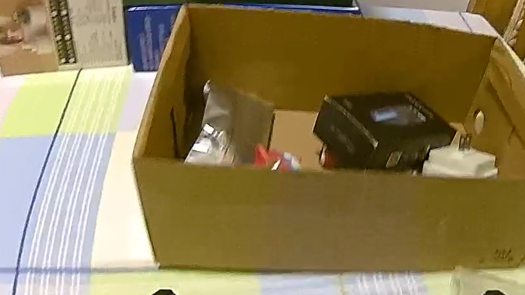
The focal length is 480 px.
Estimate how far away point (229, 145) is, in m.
0.41
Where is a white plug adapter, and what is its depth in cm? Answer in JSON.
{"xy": [463, 161], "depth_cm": 44.4}
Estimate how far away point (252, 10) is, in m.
0.43
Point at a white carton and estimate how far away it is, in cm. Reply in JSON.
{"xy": [55, 7], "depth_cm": 45.8}
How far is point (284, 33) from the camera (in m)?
0.46
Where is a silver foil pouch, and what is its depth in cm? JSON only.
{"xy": [225, 132], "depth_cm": 41.8}
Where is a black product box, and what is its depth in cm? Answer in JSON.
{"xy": [383, 126], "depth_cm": 43.5}
